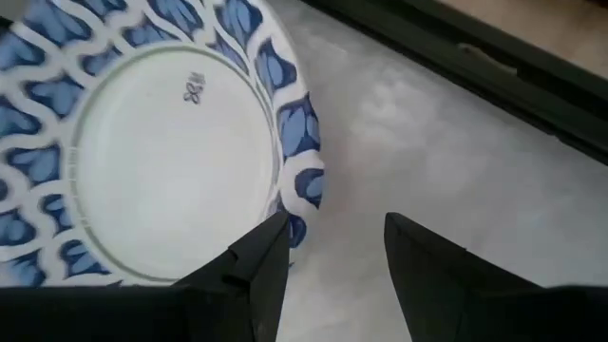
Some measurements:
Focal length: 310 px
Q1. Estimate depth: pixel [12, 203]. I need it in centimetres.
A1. Its depth is about 16.7 centimetres.

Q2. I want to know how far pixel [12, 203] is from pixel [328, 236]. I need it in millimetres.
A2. 173 millimetres or so.

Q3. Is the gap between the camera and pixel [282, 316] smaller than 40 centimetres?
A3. Yes

